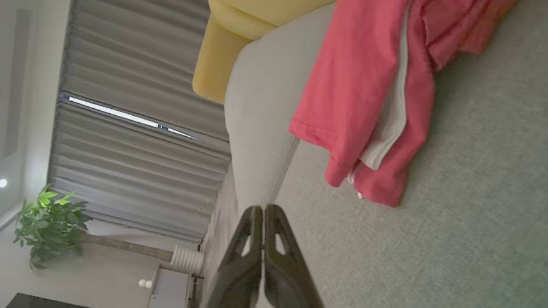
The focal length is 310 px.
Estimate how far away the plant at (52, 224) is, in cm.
309.6
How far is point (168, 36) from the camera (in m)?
3.325
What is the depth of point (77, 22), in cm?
317.0
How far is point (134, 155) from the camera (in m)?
3.789
